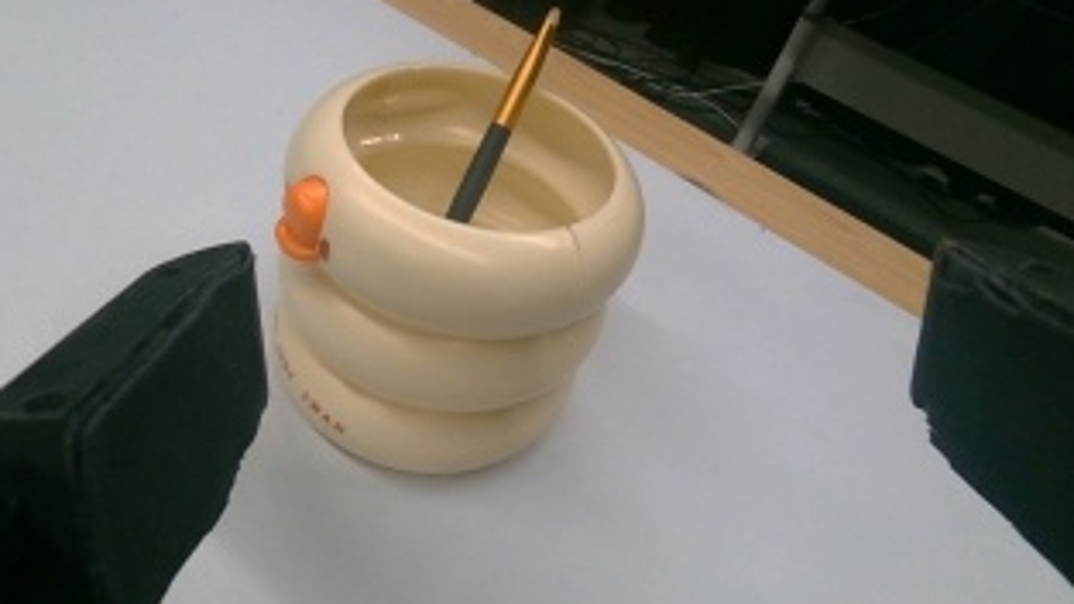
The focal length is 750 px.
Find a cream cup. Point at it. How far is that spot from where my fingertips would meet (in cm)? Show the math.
Where the fingertips would meet: pixel (578, 283), depth ≈ 11.2 cm
Cream cup: pixel (458, 272), depth ≈ 17.9 cm
Forward = object depth - fingertip depth = 17.9 - 11.2 = 6.7 cm
Right of the fingertips ≈ -2.4 cm
Down from the fingertips ≈ 0.2 cm
Straight-line distance = sqrt(forward^2 + right^2 + down^2) = sqrt(6.7^2 + (-2.4)^2 + 0.2^2) = 7.1 cm
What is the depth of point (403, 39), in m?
0.44
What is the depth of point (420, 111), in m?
0.25
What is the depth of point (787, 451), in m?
0.29
